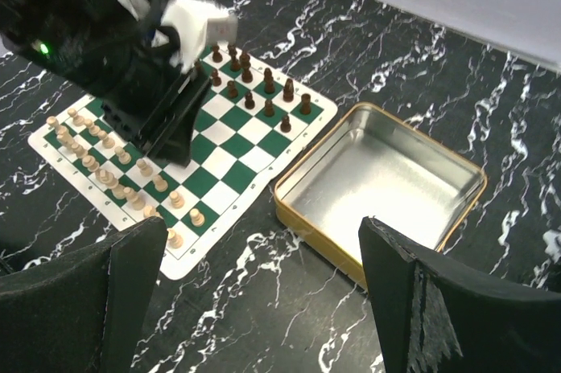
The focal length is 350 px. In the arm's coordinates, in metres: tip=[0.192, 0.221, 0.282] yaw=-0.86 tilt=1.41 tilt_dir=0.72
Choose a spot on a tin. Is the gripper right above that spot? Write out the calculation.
Tin: pixel (387, 172)
Going straight down, the gripper lands at: (283, 325)
Offset right in the picture ≈ 0.142 m
Offset up in the picture ≈ 0.186 m
Picture right, in the arm's axes = (cos(yaw), sin(yaw)) = (cos(-0.86), sin(-0.86)) = (0.652, -0.758)
Picture up, in the arm's axes = (-sin(yaw), cos(yaw)) = (0.758, 0.652)
Move = offset right * picture right + offset up * picture up = 0.142 * (0.652, -0.758) + 0.186 * (0.758, 0.652) = (0.234, 0.014) m
Goal = tip + move = (0.192, 0.221) + (0.234, 0.014) = (0.426, 0.235) m
Distance to move = sqrt(0.234^2 + 0.014^2) = 0.234 m
Lined up (within 0.02 m)? 0.234 >= 0.02, so no
